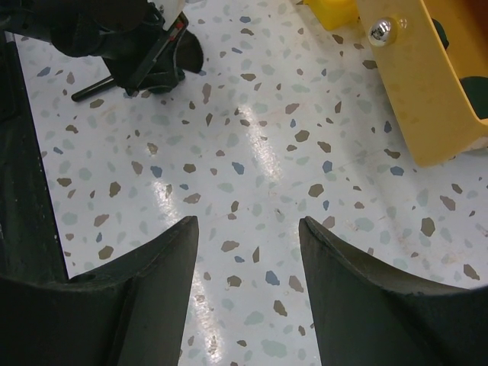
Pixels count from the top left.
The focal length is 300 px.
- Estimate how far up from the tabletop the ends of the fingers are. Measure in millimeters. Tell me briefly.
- The tips are 199mm up.
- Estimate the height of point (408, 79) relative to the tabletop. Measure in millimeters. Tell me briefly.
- Its height is 135mm.
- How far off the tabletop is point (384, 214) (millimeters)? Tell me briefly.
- It's 0mm up.
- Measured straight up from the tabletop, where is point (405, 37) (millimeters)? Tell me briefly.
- It's 149mm up.
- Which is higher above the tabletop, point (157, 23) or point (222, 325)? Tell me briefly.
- Point (157, 23) is higher.
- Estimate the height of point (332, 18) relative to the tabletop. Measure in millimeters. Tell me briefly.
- Its height is 30mm.
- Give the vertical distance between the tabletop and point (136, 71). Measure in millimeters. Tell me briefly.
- It's 99mm up.
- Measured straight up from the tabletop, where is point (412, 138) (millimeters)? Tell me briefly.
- Its height is 112mm.
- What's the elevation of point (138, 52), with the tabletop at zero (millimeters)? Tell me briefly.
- Its height is 111mm.
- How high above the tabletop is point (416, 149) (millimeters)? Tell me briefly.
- Its height is 110mm.
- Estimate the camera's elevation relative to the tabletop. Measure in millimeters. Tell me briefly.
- The camera is at 347mm.
